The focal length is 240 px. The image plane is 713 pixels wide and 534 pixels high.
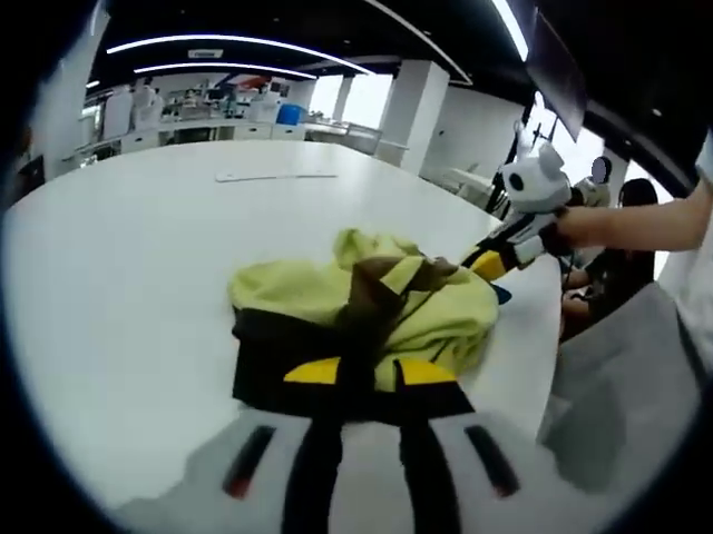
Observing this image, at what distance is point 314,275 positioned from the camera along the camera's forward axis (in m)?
0.167

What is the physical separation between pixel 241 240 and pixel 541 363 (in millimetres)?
374

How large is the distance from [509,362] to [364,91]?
6625 millimetres

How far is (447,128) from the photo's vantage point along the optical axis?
15.040 ft

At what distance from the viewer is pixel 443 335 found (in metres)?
0.143

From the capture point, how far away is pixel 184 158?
46.5 cm

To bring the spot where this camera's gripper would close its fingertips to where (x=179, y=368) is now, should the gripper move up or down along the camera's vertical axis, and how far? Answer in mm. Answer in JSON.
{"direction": "down", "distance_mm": 22}

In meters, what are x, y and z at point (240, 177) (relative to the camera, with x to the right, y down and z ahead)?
(-0.261, -0.170, 0.409)

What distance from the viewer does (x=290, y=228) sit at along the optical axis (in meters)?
0.292

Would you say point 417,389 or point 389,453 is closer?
point 417,389

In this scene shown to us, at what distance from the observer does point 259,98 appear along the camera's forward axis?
1.873 meters

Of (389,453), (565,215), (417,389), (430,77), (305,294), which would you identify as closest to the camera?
(417,389)

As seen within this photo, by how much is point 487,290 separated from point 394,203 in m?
0.340

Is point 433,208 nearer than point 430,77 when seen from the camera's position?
Yes

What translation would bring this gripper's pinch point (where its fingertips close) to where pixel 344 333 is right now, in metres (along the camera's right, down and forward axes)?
(-0.011, -0.008, 0.008)

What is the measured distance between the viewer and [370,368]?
0.127 metres

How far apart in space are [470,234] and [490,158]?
16.061 ft

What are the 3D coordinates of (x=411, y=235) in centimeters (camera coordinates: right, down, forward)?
(7.1, -4.0, 37.2)

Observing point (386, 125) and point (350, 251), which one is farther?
point (386, 125)

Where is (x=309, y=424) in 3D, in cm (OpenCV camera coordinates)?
(-1.9, 5.4, 6.1)

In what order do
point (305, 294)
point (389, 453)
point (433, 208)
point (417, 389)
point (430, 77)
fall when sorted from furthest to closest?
point (430, 77) → point (433, 208) → point (305, 294) → point (389, 453) → point (417, 389)

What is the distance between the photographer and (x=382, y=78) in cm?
462.8

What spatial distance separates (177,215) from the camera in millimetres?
245

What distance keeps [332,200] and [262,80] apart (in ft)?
24.338

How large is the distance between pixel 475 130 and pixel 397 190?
16.505 feet

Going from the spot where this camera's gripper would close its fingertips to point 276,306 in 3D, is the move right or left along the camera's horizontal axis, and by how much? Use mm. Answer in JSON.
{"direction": "left", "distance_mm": 61}

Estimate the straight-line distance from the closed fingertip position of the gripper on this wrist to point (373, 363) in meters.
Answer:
0.016
